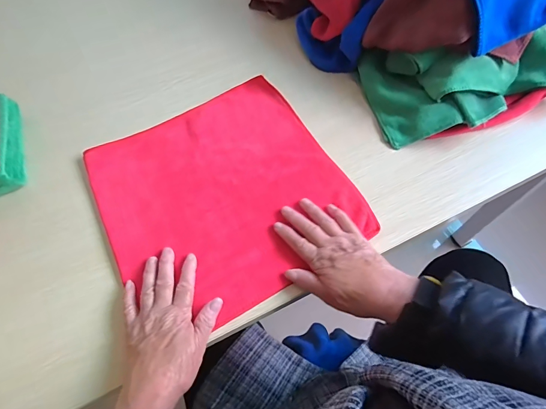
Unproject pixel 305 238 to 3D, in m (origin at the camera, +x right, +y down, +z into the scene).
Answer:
(0.039, 0.042, 0.407)

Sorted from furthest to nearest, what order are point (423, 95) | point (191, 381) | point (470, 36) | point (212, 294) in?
point (423, 95)
point (470, 36)
point (212, 294)
point (191, 381)

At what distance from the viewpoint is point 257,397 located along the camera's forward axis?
47.1 cm

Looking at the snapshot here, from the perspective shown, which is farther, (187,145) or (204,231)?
(187,145)

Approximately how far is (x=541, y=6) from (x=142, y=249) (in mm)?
615

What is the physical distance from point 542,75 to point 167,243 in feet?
1.950

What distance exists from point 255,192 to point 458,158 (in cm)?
29.8

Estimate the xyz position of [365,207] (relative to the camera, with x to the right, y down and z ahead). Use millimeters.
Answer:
(122, 4, 441)

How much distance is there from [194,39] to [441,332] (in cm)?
78.5

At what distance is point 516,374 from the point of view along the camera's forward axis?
27.4cm

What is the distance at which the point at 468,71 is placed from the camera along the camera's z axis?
1.543 feet

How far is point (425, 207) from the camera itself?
1.466 ft

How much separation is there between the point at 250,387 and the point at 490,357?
1.045ft

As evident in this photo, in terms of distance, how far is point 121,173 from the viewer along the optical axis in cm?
48.7

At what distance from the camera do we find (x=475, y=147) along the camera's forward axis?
1.627 feet

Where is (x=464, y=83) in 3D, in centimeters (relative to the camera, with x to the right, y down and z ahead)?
(26.6, -16.8, 46.6)

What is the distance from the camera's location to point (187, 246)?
42.9cm

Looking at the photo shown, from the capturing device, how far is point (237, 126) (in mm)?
523

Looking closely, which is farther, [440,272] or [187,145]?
[440,272]

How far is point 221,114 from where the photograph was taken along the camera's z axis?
531 millimetres

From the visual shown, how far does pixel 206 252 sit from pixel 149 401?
0.169m

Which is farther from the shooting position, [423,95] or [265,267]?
[423,95]

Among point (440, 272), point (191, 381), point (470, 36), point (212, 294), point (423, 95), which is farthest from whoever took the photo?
point (440, 272)
